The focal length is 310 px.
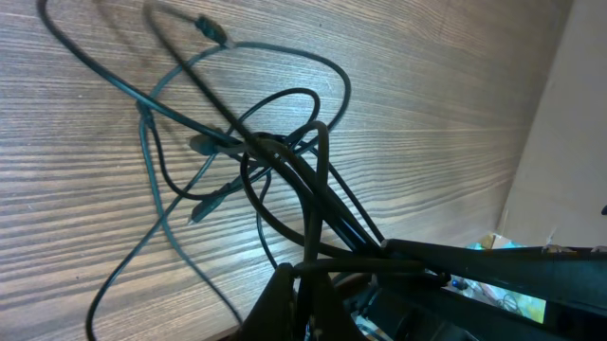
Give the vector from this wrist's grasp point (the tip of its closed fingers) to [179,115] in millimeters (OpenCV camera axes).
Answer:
(-96, -78, 143)

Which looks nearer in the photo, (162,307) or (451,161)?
(162,307)

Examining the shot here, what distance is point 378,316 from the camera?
1.430 feet

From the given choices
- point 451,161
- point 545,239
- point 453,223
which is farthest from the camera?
point 545,239

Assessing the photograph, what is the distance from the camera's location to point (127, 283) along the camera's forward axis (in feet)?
0.845

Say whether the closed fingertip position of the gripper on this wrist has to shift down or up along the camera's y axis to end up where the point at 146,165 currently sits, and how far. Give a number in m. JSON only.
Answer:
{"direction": "up", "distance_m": 0.039}

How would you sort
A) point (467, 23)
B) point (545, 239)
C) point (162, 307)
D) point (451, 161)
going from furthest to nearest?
point (545, 239)
point (451, 161)
point (467, 23)
point (162, 307)

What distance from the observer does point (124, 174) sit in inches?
9.08

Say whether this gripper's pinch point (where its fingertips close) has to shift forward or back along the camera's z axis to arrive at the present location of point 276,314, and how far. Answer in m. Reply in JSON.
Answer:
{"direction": "back", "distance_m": 0.032}

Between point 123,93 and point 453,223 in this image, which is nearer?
point 123,93

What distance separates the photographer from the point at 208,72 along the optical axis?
0.244m

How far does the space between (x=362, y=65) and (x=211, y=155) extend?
0.194 meters

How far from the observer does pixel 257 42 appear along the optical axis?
0.261 metres

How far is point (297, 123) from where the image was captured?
313 mm

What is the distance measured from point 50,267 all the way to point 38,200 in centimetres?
5.3

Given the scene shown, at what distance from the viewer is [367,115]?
37.2cm

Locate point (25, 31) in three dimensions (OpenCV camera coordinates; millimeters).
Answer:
(-161, -81, 176)

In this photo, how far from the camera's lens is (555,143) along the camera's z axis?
697 millimetres

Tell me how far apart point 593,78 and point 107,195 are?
0.882m

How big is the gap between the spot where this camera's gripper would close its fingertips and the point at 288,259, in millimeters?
280

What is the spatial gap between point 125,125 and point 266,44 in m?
0.131

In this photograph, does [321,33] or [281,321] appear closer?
[281,321]

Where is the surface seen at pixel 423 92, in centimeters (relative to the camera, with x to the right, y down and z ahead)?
(16.5, -11.0, 42.5)

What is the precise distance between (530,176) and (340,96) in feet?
2.169

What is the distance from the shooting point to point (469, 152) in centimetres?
57.3

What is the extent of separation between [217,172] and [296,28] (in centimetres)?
14.9

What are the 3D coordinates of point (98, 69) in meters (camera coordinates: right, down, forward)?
(-0.136, -0.067, 0.201)
